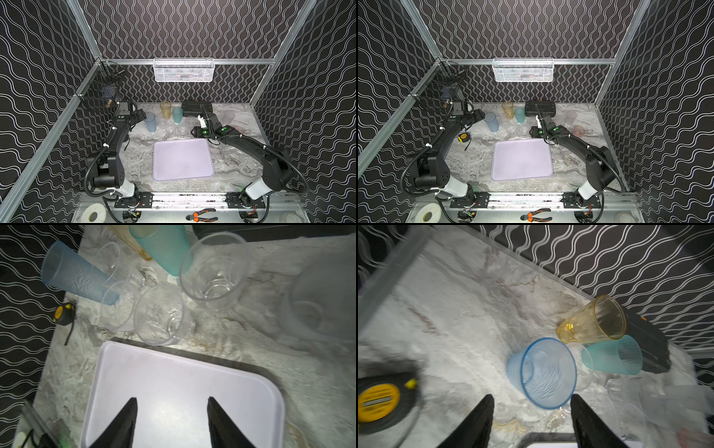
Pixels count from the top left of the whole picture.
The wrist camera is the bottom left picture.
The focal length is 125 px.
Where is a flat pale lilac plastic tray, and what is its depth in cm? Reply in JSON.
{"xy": [192, 372], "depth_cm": 22.7}
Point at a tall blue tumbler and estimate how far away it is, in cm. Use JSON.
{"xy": [77, 277], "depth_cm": 28.0}
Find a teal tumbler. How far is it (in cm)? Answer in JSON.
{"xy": [165, 246], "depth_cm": 19.6}
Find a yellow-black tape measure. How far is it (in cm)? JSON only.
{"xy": [63, 313], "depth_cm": 40.5}
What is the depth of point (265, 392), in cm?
17.8
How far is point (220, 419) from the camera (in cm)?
7.1
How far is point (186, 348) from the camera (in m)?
0.240
